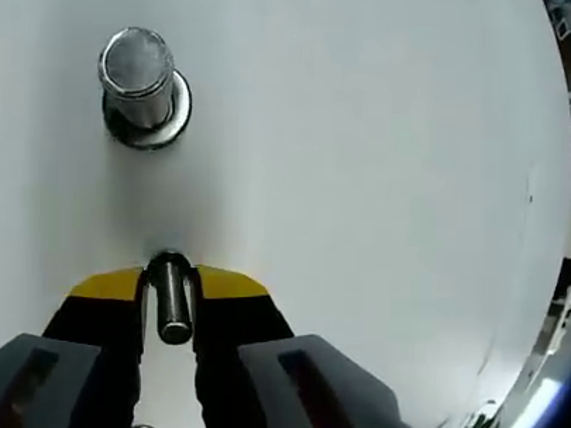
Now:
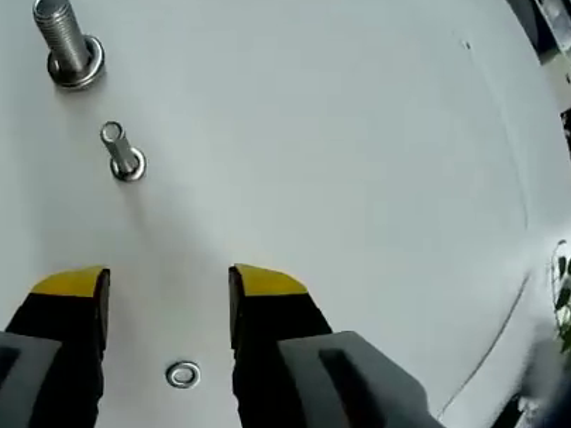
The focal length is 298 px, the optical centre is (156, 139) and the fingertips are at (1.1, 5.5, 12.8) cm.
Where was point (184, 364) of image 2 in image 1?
[143, 427]
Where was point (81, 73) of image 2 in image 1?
[149, 131]
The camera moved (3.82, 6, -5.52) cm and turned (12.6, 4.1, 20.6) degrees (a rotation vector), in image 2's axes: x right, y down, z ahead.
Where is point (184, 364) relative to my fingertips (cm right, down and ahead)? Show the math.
Same point in image 1: (143, 427)
Lens distortion: too large to triangulate
Estimated depth ~ 13.3 cm
Right of the camera ~ 1.6 cm
Down from the camera ~ 12.8 cm
Offset = (right, down, depth) - fingertips = (1.6, 12.8, 13.3) - (1.1, 5.5, 12.8) = (0.5, 7.3, 0.5) cm
Between the fingers? no
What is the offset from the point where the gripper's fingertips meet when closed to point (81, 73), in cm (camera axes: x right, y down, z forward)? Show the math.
Same point in image 1: (149, 131)
Lens distortion: small
Corrected for the turn = (149, 131) rotated by (-12.6, -4.1, -20.6) degrees = (137, 203)
Parallax in y = 203 - 73 = 130 px
Pixels from centre = 203 - 139 = 64 px
Depth = (focal length * move down - pixels from centre * move ahead) / parallax = (298 * 6 - 64 * (-5.52)) / 130 = (1788 - (-353.28)) / 130 = 2141.28 / 130 = 16.5 cm
Right of the camera ~ -4.4 cm
Down from the camera ~ -3.8 cm
Offset = (right, down, depth) - fingertips = (-4.4, -3.8, 16.5) - (1.1, 5.5, 12.8) = (-5.5, -9.3, 3.7) cm
Between the fingers? no
